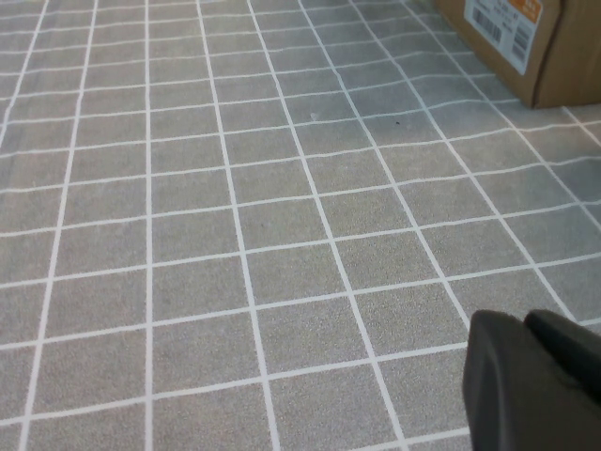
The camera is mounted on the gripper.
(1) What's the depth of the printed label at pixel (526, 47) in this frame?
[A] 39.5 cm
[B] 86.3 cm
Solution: A
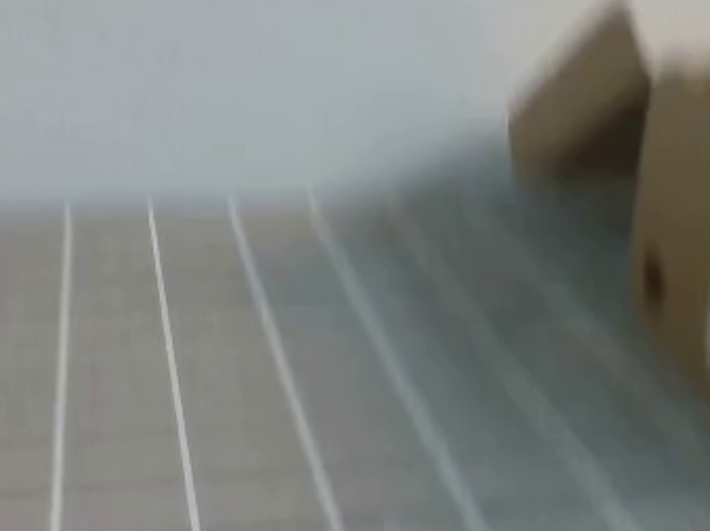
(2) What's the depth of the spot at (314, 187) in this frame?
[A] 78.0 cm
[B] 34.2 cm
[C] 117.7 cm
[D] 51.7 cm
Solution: A
